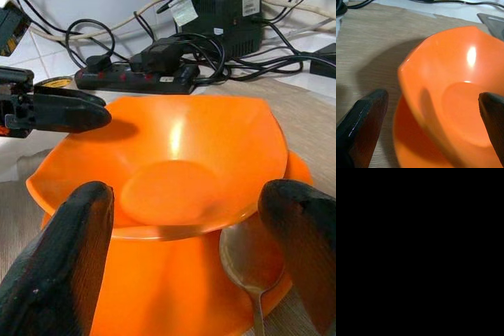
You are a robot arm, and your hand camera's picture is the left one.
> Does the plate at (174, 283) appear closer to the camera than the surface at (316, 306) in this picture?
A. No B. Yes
A.
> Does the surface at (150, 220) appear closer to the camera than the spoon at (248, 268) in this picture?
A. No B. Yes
A.
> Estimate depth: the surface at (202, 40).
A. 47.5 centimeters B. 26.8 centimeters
A.
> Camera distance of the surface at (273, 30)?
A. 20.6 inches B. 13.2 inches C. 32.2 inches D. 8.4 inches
A.
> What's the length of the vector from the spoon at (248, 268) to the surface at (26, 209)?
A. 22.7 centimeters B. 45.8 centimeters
A.
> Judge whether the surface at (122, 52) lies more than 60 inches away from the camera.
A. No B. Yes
A.
